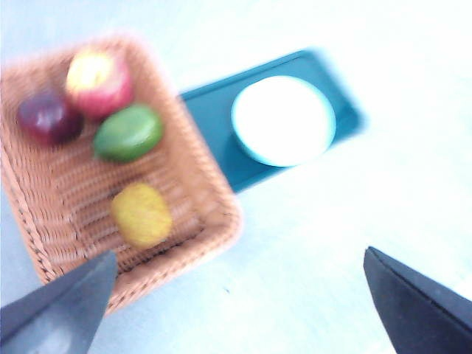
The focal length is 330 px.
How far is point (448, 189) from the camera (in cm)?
50.3
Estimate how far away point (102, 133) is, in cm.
37.6
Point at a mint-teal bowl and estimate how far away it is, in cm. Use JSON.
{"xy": [284, 120], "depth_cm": 45.2}
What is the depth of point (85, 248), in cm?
37.2
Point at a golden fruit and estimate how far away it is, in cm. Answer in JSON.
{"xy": [141, 214], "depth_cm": 34.8}
